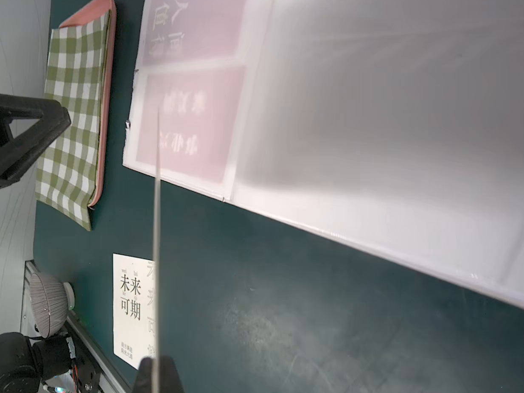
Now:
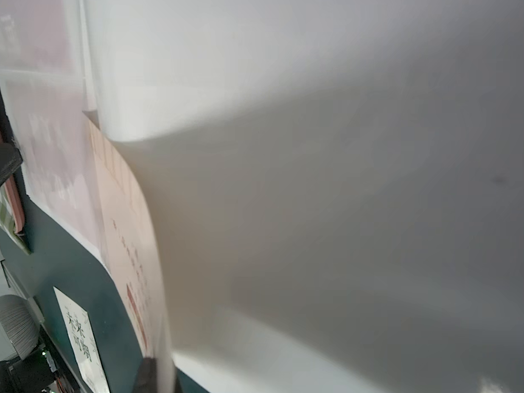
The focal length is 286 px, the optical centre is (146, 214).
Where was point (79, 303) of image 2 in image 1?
[146, 257]
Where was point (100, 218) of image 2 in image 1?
[216, 156]
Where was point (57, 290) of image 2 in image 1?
[117, 256]
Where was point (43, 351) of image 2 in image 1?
[65, 337]
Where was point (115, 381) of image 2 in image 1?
[170, 323]
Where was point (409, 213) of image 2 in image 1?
[426, 90]
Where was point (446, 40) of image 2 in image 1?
[437, 27]
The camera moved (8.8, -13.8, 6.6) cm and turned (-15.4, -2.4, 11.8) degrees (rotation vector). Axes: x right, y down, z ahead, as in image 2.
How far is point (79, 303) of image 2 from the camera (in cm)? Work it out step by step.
Match in image 1: (146, 257)
Lens distortion: small, but non-square pixels can throw off triangulation
Estimated depth ≈ 30.0 cm
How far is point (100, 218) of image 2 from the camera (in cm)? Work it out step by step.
Match in image 1: (216, 156)
Lens distortion: small
With the camera's turn undone = (216, 156) rotated by (15.4, 2.4, -11.8) degrees = (213, 52)
Disparity in y = 52 - 218 = -166 px
Pixels from centre = 52 - 214 = -162 px
Depth = (focal length × move down - pixels from centre × move ahead) / disparity = (286 × (-13.8) - (-162) × 6.6) / (-166) = (-3946.8 - (-1069.2)) / (-166) = -2877.6 / (-166) = 17.3 cm
